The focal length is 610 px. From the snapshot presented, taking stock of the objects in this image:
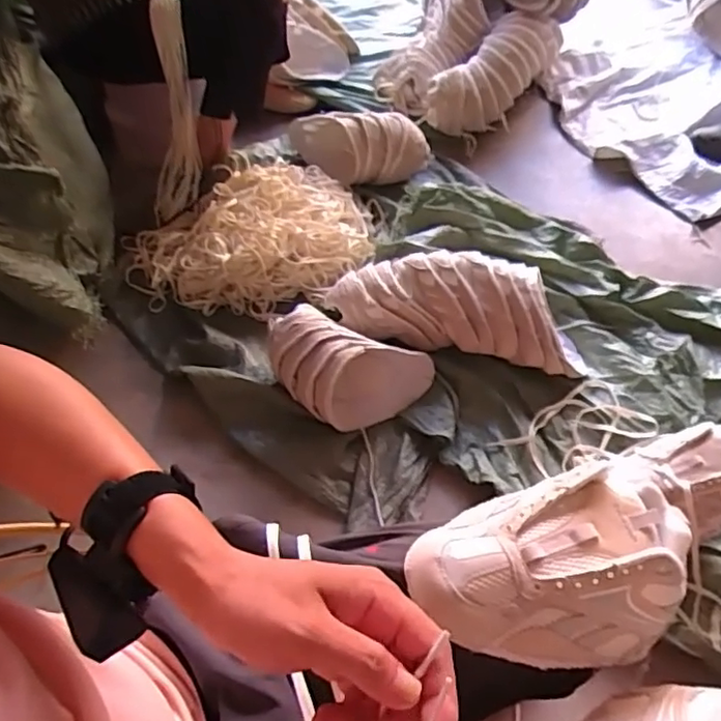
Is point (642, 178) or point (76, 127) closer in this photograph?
point (76, 127)

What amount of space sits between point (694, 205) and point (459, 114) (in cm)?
56.8

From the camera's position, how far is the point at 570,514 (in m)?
0.482

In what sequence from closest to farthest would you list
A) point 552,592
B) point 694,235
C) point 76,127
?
point 552,592 → point 76,127 → point 694,235

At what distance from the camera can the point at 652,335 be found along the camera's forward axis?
3.764 ft

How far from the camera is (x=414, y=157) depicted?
1347 millimetres

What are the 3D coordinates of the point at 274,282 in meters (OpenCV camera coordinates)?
(-0.165, -0.149, 1.172)

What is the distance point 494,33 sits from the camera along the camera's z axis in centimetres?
145.9

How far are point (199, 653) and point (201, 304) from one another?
809 mm

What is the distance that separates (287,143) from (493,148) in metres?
0.501

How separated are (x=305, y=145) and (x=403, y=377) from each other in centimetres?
64.5

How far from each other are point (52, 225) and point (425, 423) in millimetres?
658

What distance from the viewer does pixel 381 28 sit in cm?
173.4

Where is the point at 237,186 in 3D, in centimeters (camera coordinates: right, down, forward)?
(-24.3, -34.4, 121.7)

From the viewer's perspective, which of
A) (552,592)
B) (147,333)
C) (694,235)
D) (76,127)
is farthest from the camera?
(694,235)

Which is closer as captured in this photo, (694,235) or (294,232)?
(294,232)

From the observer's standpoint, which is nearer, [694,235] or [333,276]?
[333,276]

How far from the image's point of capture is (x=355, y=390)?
1049 mm

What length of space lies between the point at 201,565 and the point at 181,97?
114.7 centimetres

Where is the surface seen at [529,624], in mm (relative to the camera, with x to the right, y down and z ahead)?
(123, 191, 446)

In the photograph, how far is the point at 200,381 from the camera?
104.5 cm

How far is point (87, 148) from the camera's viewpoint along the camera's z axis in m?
1.030

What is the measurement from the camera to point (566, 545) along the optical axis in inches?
18.21
